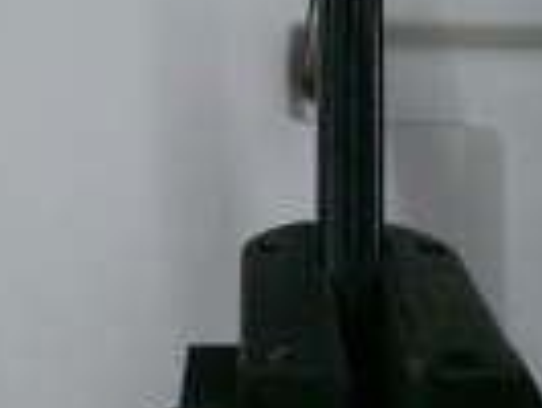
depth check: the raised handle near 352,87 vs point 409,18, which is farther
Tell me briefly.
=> Point 409,18 is more distant.
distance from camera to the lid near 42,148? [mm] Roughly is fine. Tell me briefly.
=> Close to 124 mm.
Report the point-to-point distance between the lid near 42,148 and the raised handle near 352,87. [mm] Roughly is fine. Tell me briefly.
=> Around 56 mm, point to point.
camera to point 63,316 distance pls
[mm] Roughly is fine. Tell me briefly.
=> Depth: 119 mm.
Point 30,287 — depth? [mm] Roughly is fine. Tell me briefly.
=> I'd say 120 mm.
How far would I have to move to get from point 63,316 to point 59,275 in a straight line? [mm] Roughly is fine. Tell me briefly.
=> 6 mm or so.
